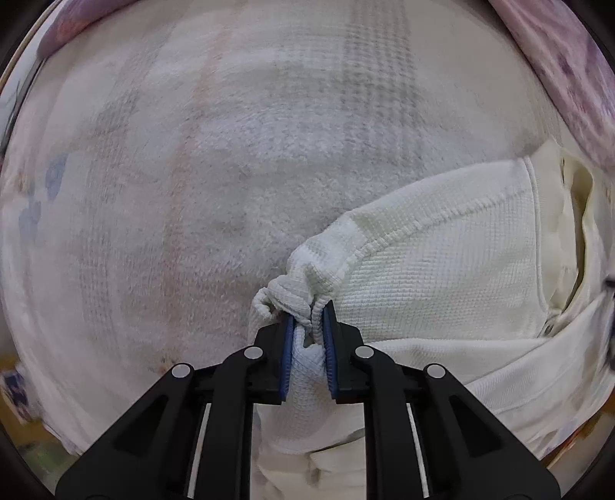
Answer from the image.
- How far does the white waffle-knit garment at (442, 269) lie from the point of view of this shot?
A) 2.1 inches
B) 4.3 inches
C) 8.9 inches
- B
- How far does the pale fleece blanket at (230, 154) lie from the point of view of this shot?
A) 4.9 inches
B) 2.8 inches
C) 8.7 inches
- A
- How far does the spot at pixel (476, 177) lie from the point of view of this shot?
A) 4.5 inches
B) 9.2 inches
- A
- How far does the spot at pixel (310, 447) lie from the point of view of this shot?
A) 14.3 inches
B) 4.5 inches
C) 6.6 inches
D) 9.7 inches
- B
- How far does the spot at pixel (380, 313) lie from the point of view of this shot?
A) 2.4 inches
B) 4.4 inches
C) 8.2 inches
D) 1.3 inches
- B
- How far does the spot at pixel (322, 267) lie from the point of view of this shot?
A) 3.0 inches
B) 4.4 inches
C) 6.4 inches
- B
